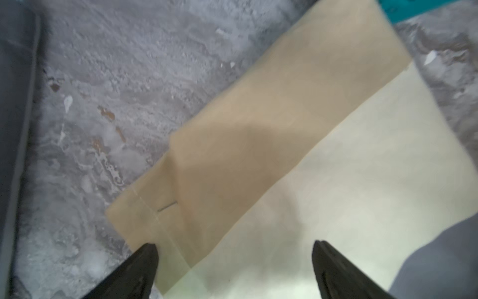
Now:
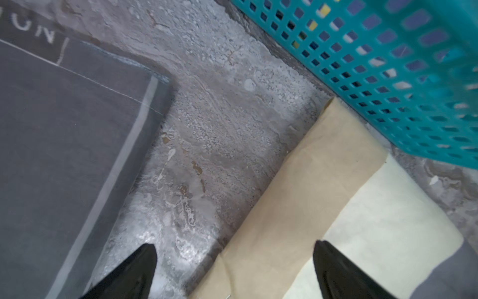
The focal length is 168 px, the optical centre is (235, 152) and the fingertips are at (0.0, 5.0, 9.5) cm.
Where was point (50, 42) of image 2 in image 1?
out of view
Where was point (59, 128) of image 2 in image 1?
out of view
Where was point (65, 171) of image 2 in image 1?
out of view
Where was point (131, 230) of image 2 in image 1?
[45, 208]
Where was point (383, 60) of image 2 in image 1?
out of view
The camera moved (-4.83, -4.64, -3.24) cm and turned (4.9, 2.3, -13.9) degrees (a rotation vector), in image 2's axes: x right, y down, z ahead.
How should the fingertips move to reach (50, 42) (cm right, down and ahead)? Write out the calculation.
Same point in image 1: out of view, so can't triangulate
Depth by eye: about 11.0 cm
Right of the camera: about -12.2 cm
Down from the camera: about -6.8 cm
Offset = (right, down, depth) - fingertips = (-12.2, -6.8, 11.0) - (0.0, 5.0, 9.5) = (-12.2, -11.8, 1.5) cm
Between the fingers? no
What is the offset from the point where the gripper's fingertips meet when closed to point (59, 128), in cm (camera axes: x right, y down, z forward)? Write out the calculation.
Same point in image 1: out of view, so can't triangulate
Depth by eye: about 11.0 cm
Right of the camera = (x - centre x) * depth / focal length = (59 - 235) * 11.0 / 168 = -11.5 cm
Down from the camera = (y - centre y) * depth / focal length = (128 - 152) * 11.0 / 168 = -1.6 cm
Offset = (right, down, depth) - fingertips = (-11.5, -1.6, 11.0) - (0.0, 5.0, 9.5) = (-11.5, -6.6, 1.5) cm
Between the fingers? no
